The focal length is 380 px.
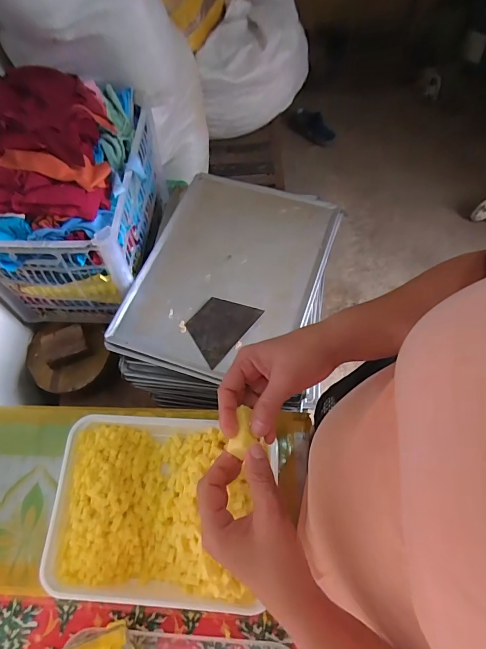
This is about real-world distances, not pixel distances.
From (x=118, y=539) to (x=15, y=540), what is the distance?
0.554ft

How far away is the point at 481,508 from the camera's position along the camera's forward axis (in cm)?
19.2

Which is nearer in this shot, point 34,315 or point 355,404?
point 355,404

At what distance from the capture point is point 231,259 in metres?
0.750

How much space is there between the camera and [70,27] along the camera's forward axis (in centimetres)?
68.2

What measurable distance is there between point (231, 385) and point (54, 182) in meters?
0.470

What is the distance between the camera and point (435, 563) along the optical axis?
0.204 metres

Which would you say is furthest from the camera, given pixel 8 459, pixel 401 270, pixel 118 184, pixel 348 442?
pixel 401 270

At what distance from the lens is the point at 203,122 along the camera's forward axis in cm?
112.1

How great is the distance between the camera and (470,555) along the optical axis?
0.611 feet

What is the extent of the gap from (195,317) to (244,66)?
0.840 m

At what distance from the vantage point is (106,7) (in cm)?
68.6

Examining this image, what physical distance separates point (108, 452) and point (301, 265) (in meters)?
0.480

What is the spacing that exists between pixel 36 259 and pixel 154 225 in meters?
0.325

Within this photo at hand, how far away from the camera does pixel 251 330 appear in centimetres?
67.3

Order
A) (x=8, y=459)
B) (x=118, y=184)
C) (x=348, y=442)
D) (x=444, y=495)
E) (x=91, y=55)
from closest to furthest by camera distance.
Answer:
(x=444, y=495) → (x=348, y=442) → (x=8, y=459) → (x=118, y=184) → (x=91, y=55)

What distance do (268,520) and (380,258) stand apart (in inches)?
62.48

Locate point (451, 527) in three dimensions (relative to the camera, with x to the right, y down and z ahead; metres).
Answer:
(0.111, 0.109, 0.200)

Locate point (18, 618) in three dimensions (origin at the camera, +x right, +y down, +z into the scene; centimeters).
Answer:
(-30.1, 39.4, 46.0)

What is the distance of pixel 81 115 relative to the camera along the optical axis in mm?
611

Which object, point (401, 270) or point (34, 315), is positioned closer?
point (34, 315)

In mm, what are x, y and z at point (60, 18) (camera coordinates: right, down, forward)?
(-312, -513, 668)

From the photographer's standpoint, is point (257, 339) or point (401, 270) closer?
point (257, 339)
